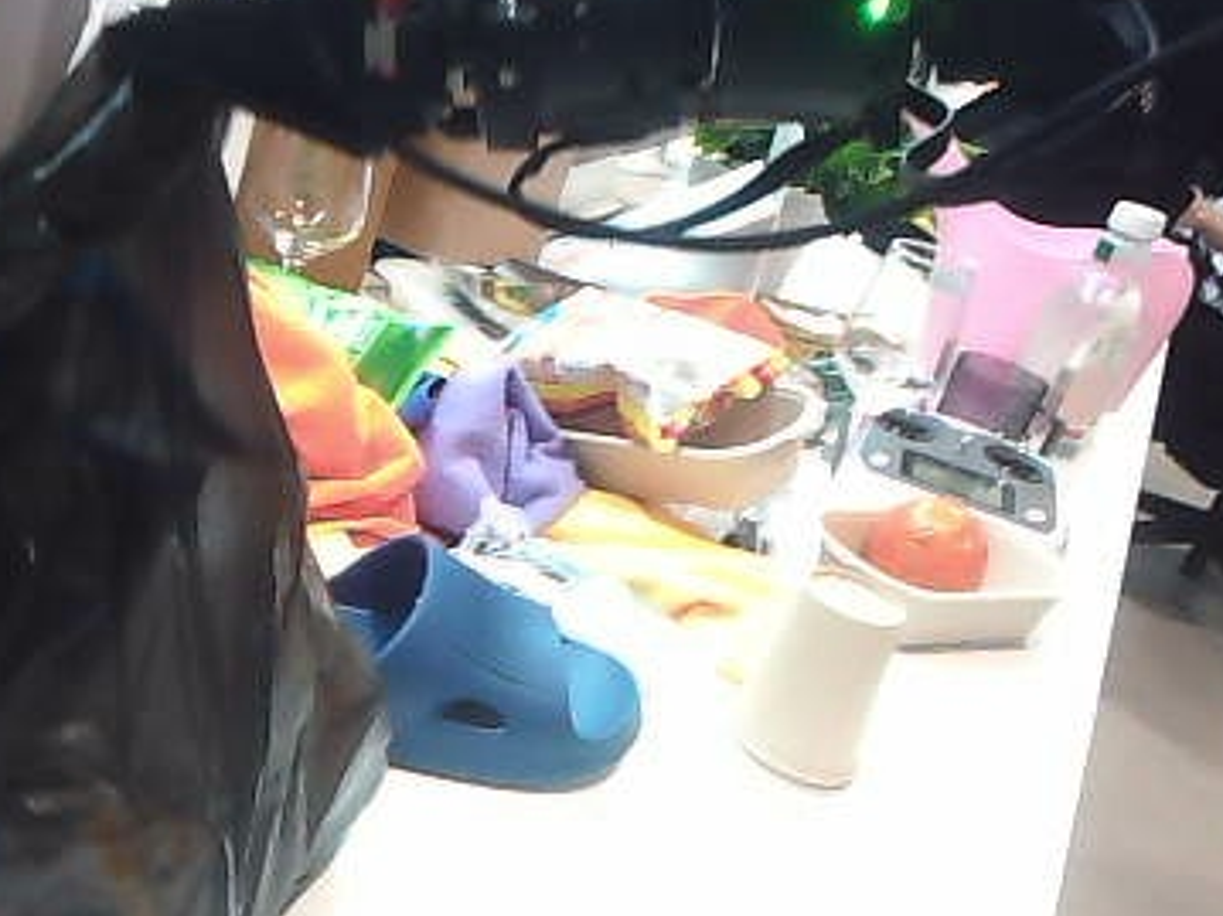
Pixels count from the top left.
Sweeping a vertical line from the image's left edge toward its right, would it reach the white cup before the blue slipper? No.
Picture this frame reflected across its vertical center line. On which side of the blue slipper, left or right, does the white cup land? Left.
